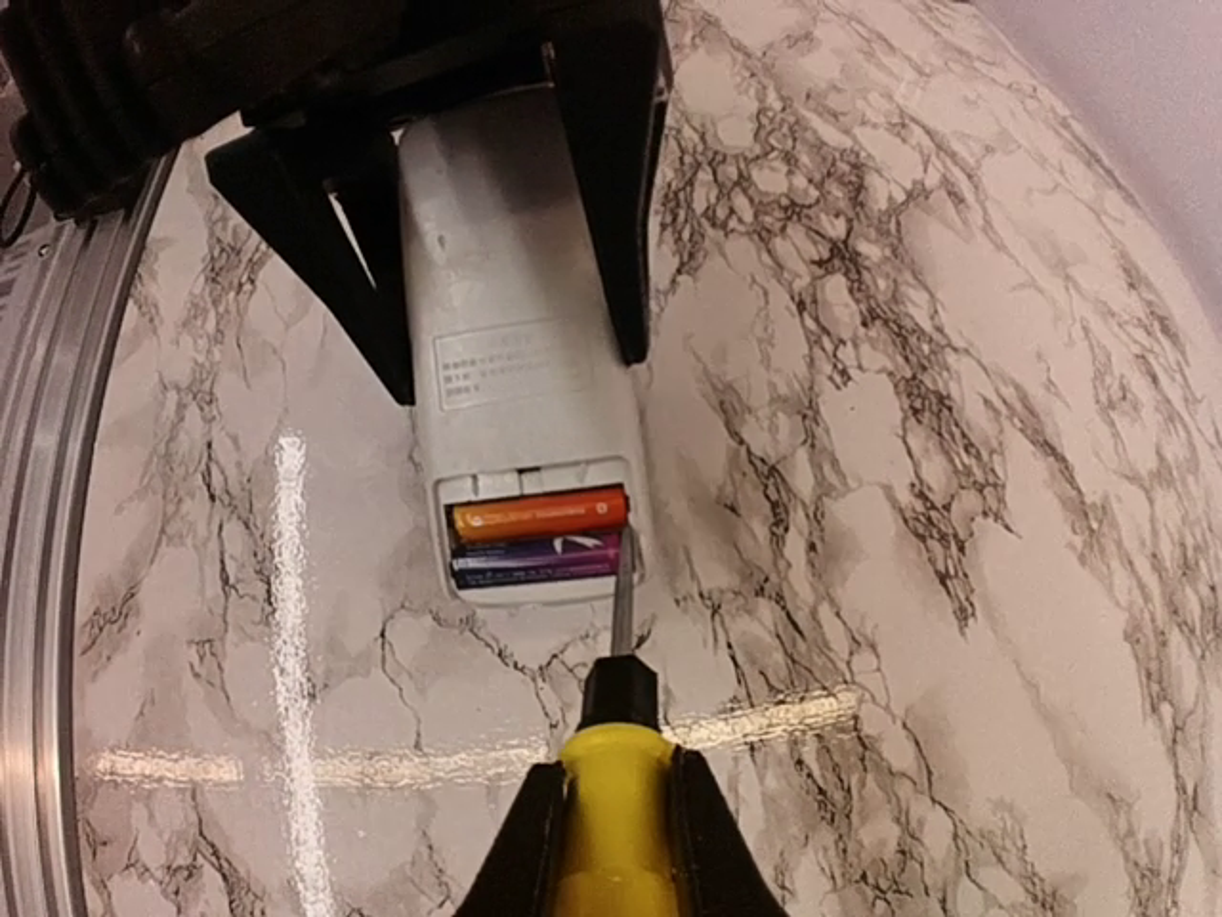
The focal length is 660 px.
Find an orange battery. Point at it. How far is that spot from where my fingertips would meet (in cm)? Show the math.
Where the fingertips would meet: pixel (610, 783), depth ≈ 9.4 cm
Orange battery: pixel (575, 511), depth ≈ 15.4 cm
Ahead = object depth - fingertip depth = 15.4 - 9.4 = 6.0 cm
Right of the fingertips ≈ -0.7 cm
Down from the fingertips ≈ -3.8 cm
Straight-line distance = √(ahead² + right² + down²) = √(6.0² + (-0.7)² + (-3.8)²) = 7.1 cm
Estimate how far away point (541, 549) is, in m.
0.158
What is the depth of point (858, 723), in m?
0.224
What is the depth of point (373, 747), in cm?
21.4
